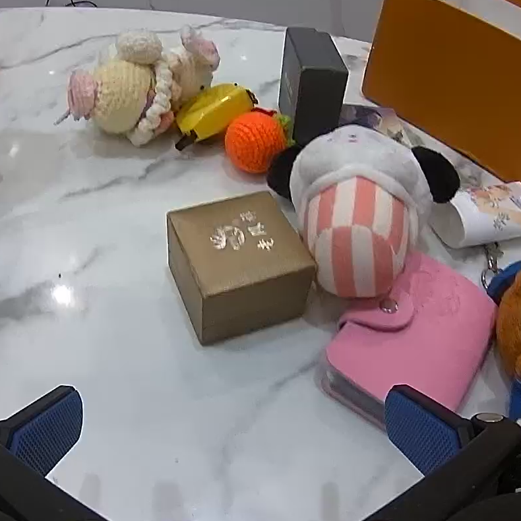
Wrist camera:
Dragging a cursor across the photo from the right edge to the left edge, which would it pass first, the orange ball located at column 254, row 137 or the wallet?

The wallet

If a sheet slid horizontally across the camera's lens and covered the wallet before the orange ball, which side did it come in from, right or left?

Right

